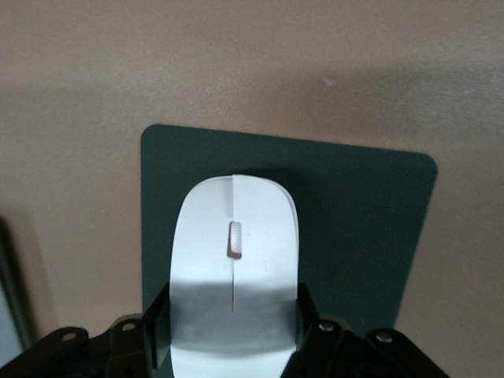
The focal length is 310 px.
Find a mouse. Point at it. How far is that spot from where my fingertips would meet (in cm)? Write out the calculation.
Where the fingertips would meet: pixel (235, 307), depth ≈ 16.4 cm
Mouse: pixel (233, 268), depth ≈ 12.7 cm
Ahead = object depth - fingertip depth = 12.7 - 16.4 = -3.7 cm
Right of the fingertips ≈ 0.2 cm
Down from the fingertips ≈ -3.1 cm
Distance = sqrt(ahead^2 + right^2 + down^2) = sqrt((-3.7)^2 + 0.2^2 + (-3.1)^2) = 4.8 cm
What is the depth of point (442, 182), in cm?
16.2
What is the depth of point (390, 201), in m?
0.167
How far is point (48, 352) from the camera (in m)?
0.097
